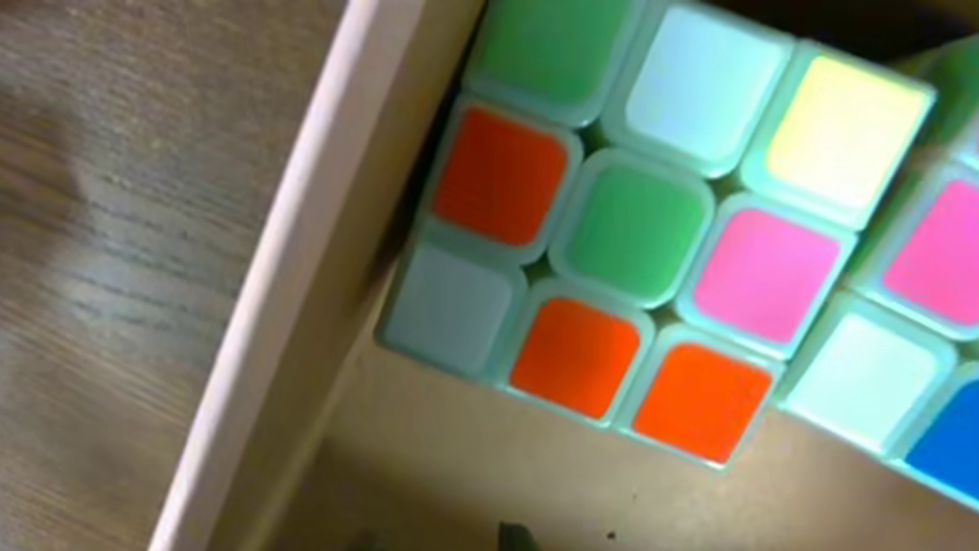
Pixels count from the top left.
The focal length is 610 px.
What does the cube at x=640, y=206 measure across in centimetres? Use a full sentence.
A gripper closing on the cube at x=640, y=206 needs an opening of about 1.8 cm.
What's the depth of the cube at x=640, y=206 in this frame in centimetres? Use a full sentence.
From the lens, the cube at x=640, y=206 is about 8.1 cm away.
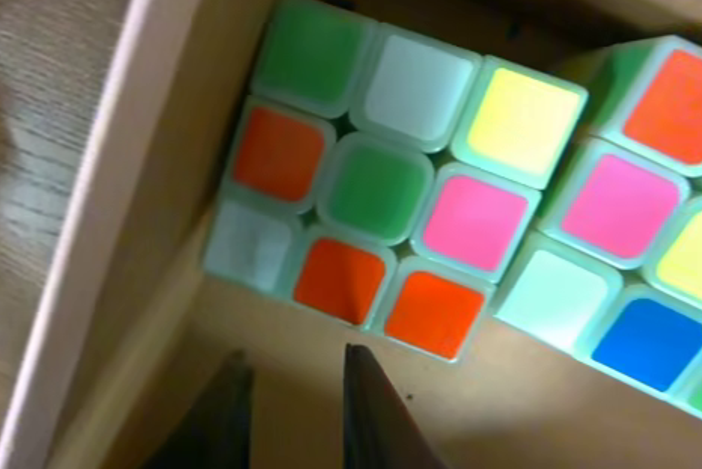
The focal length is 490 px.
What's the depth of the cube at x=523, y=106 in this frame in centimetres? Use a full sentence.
From the lens, the cube at x=523, y=106 is about 8.4 cm away.
